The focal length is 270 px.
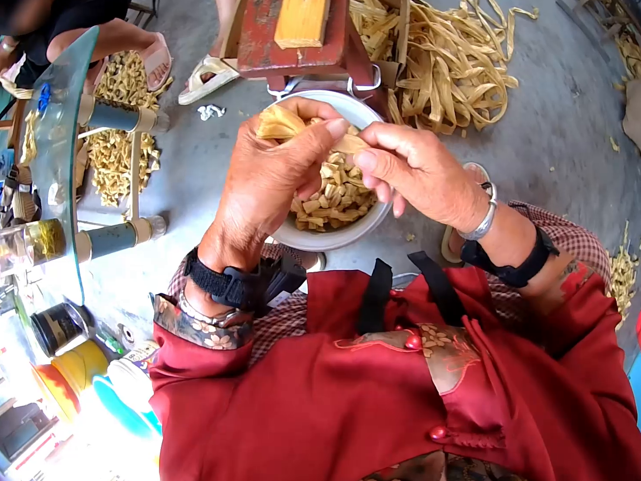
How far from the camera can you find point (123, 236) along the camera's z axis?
575 millimetres

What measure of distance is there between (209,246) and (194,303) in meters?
0.057

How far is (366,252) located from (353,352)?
19.50 inches

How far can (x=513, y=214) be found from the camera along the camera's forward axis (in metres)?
0.185

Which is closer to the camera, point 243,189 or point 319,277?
point 243,189

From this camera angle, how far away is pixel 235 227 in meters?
0.185

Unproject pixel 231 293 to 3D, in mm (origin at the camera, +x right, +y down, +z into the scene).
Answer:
(-72, 43, 205)

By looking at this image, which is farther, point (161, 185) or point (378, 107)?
point (161, 185)

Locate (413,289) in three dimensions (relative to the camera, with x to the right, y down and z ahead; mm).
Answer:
(124, 66, 338)

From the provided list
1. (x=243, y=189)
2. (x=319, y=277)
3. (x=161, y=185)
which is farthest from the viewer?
(x=161, y=185)

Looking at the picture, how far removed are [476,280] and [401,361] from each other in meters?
0.205

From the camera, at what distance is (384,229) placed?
641 mm

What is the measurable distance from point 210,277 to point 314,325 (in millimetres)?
189

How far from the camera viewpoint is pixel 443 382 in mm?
155

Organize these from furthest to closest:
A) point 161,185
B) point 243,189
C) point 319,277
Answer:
point 161,185 → point 319,277 → point 243,189

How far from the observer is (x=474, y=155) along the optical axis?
1.897 feet

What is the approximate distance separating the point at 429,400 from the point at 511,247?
14.2cm

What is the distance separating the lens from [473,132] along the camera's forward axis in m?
0.565

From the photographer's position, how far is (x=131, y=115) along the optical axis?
1.737ft

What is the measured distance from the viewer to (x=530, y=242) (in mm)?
179

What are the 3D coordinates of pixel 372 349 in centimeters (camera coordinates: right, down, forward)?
(4.1, 8.7, 19.8)

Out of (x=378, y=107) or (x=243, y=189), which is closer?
(x=243, y=189)

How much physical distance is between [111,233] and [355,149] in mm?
669
